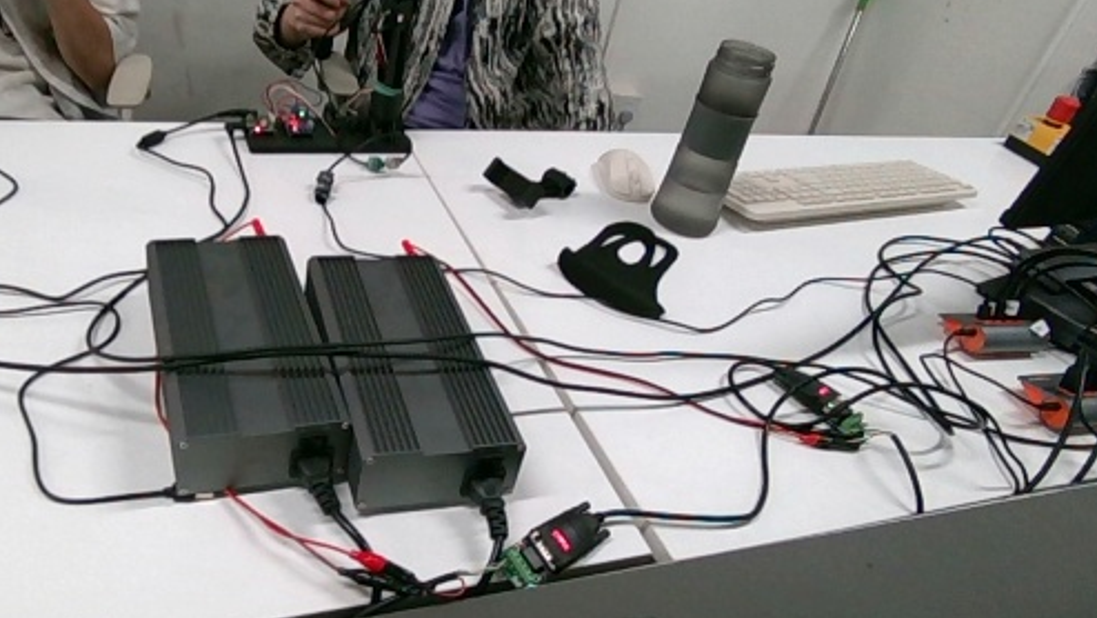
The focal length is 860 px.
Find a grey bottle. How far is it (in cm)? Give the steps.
Pixel: (709, 138)
Endpoints: (677, 231), (752, 43)
Size in the image = √((752 − 677)² + (231 − 43)²) = 202 px
Physical size ≈ 21.8 cm
Depth = focal length × physical size ÷ size in the image = 860 × 21.8 ÷ 202 = 92.8 cm
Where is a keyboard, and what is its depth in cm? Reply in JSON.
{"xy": [876, 192], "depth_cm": 116.8}
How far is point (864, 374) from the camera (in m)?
0.84
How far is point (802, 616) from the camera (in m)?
0.59
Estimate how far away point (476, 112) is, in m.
1.52
